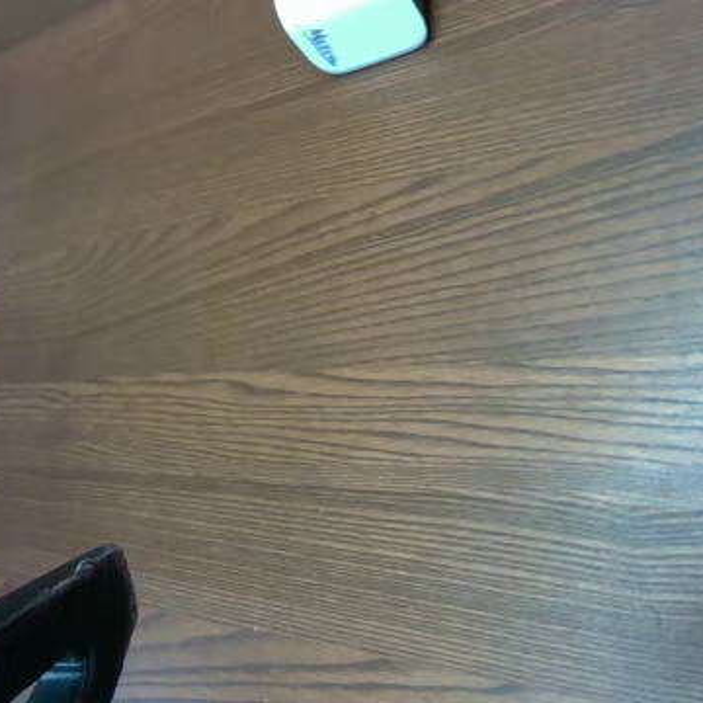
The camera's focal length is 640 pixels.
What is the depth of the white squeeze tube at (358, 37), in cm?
42.0
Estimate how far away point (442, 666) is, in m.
0.332
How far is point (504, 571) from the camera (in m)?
0.327
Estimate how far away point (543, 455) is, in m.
0.329
